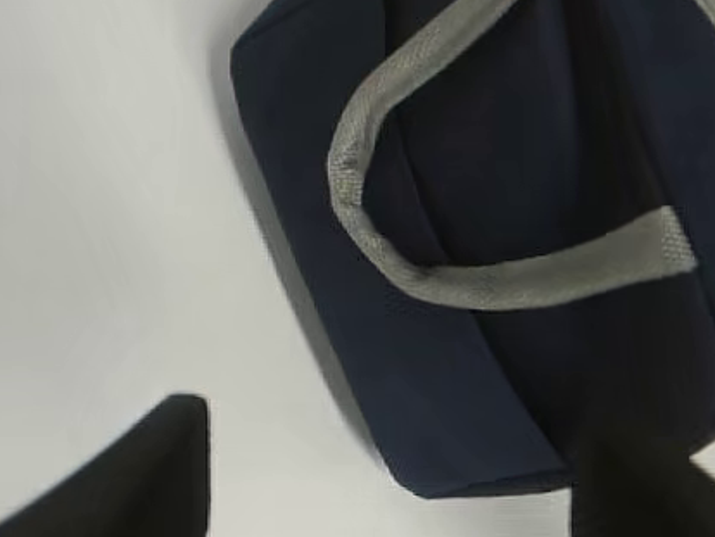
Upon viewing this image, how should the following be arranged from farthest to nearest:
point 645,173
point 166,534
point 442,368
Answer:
1. point 442,368
2. point 645,173
3. point 166,534

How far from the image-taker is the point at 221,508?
0.392 m

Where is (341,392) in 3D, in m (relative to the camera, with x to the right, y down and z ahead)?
(-0.008, 0.061, 0.415)

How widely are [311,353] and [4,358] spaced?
0.450ft

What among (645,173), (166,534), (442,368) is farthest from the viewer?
(442,368)

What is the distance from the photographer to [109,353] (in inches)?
15.51

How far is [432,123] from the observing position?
281 mm

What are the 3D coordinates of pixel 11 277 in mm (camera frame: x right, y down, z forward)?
(-156, 4, 390)

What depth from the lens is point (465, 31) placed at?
25.6 cm

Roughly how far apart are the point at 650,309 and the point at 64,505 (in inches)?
7.49

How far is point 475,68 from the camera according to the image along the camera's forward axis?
259mm

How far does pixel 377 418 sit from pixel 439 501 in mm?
65

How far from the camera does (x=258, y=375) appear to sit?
40.7cm

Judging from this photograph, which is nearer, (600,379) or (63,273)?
(600,379)

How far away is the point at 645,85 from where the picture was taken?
223 millimetres

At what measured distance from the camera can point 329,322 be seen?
375mm

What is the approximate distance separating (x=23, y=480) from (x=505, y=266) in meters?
0.237

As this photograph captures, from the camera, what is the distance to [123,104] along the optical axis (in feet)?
1.370

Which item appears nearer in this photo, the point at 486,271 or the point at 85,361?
the point at 486,271

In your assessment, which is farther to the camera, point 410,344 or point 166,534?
point 410,344

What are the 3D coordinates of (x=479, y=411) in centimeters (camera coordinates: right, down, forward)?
(4.5, 5.3, 31.6)

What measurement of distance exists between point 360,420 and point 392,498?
40 mm

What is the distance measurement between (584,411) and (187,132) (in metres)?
0.244
